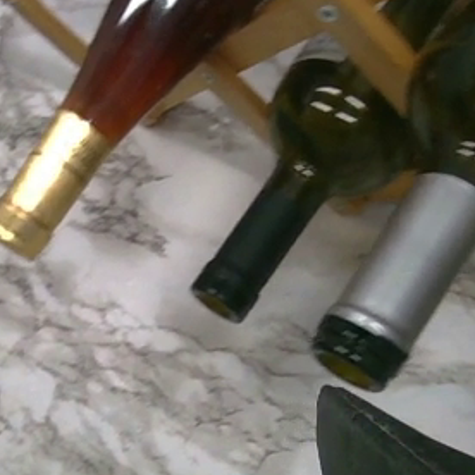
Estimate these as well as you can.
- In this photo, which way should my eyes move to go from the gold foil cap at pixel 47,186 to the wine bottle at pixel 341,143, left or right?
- right
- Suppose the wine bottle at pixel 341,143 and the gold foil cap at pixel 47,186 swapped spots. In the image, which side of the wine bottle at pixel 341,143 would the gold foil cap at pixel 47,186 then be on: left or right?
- right
